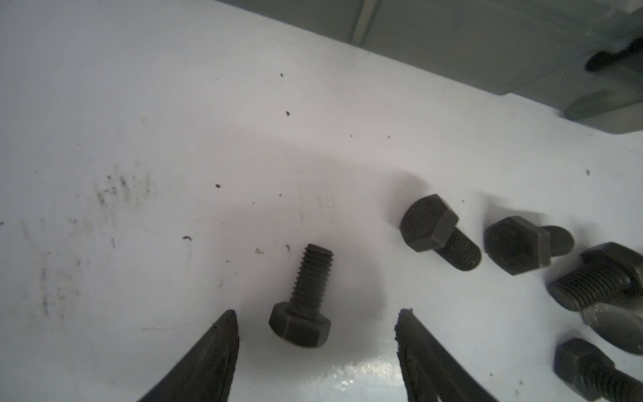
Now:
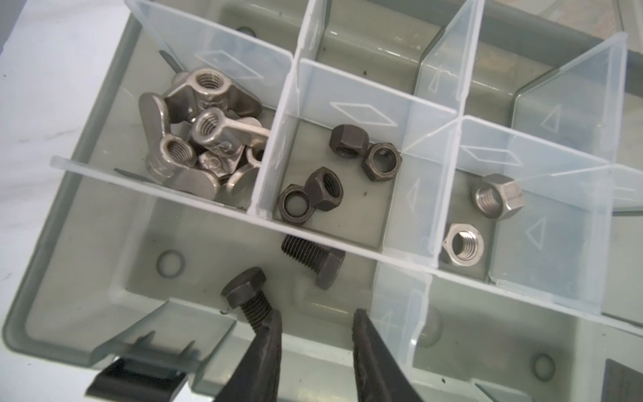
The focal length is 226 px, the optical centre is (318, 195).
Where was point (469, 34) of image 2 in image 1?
out of view
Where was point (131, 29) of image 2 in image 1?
out of view
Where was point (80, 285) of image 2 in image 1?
out of view
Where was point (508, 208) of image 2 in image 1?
out of view
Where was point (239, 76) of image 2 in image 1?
out of view
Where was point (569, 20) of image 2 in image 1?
out of view
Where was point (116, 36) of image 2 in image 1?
out of view
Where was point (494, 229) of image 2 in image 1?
out of view
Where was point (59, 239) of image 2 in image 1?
out of view
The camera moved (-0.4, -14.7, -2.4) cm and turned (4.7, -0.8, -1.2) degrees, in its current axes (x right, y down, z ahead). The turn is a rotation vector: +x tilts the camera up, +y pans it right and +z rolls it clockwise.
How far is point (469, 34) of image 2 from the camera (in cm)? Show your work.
In image 1: out of view, so can't triangulate
Depth by eye ≈ 10.4 cm
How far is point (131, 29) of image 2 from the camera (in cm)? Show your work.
In image 1: out of view, so can't triangulate
Depth by eye ≈ 9.8 cm
